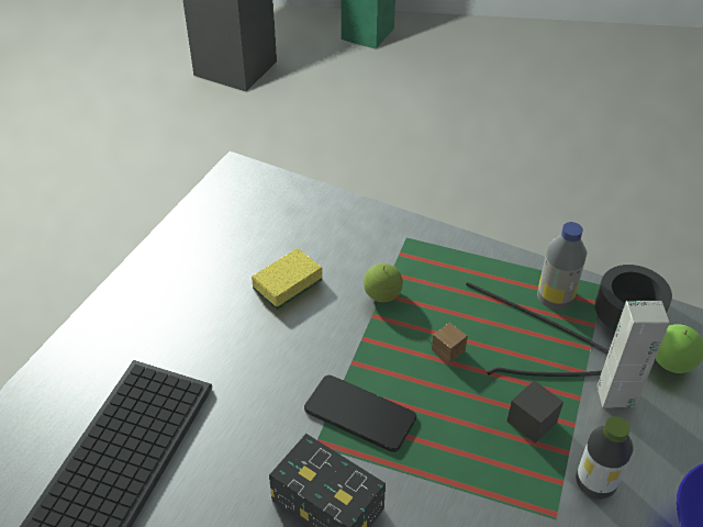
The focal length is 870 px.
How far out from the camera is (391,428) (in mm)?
1224

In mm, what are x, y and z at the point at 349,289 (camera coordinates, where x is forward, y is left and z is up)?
(1421, 3, -42)

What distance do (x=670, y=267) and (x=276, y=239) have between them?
1645mm

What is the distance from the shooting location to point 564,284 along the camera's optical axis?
1350mm

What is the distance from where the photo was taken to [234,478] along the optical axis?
117.8 cm

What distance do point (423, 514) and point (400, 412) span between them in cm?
15.6

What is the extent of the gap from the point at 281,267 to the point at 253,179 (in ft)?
0.872

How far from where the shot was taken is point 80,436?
1223 mm

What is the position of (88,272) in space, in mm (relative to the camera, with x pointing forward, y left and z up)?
(2675, 806, -29)

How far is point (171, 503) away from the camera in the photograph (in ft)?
3.777

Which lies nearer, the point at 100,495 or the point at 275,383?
the point at 100,495

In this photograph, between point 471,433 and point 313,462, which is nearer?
point 313,462

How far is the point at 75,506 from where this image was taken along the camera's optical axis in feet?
3.703

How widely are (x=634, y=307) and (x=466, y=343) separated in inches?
10.66

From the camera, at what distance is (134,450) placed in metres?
1.190

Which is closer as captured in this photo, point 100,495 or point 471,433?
point 100,495

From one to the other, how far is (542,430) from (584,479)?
9.0cm

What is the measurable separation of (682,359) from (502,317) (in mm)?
273

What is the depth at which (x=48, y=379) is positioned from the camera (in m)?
1.292

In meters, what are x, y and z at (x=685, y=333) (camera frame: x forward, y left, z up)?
(1.268, -0.486, -0.101)

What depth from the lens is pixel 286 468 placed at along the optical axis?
43.79 inches
